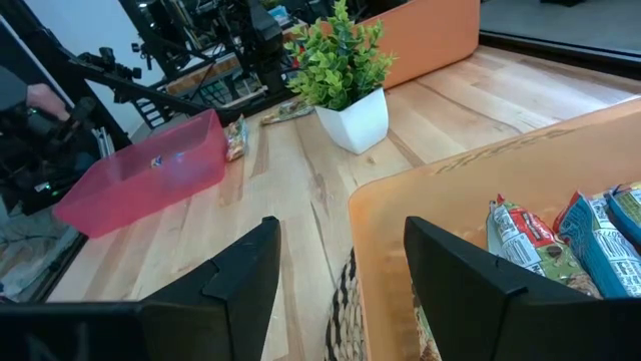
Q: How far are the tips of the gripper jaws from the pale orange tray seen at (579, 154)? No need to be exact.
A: Around 196 mm.
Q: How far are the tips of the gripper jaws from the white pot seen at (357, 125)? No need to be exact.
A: Around 290 mm.
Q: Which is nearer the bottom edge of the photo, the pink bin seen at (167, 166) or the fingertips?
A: The fingertips.
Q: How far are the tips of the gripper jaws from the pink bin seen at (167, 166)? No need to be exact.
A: Around 429 mm.
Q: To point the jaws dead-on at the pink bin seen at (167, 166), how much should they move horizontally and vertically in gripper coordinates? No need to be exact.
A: Left by 230 mm / down by 96 mm.
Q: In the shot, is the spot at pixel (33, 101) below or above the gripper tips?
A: Above.
